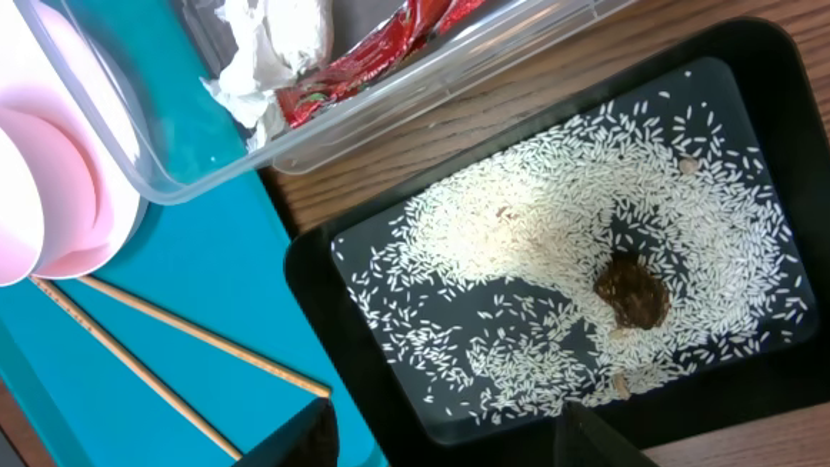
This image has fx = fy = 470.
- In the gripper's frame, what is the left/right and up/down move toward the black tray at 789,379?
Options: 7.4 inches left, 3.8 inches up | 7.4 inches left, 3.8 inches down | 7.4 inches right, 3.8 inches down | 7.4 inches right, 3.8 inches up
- 7.4 inches right, 3.8 inches down
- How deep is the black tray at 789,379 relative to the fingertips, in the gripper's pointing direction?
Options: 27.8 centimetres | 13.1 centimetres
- 13.1 centimetres
